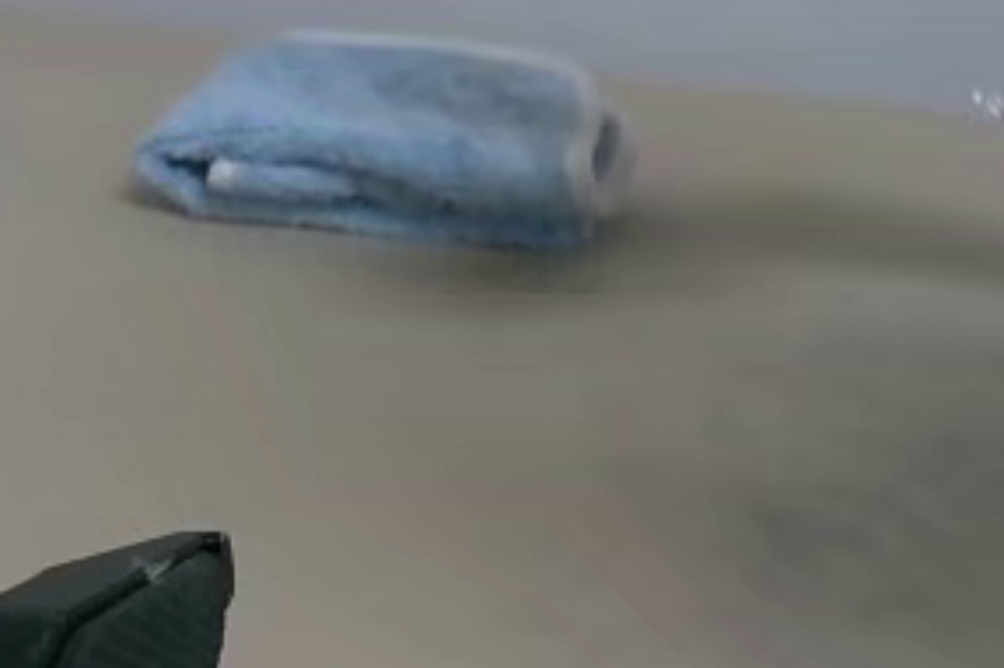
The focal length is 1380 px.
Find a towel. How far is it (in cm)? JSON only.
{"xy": [376, 145], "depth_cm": 44.6}
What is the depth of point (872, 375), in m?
0.398
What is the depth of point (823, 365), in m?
0.402
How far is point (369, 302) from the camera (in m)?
0.412
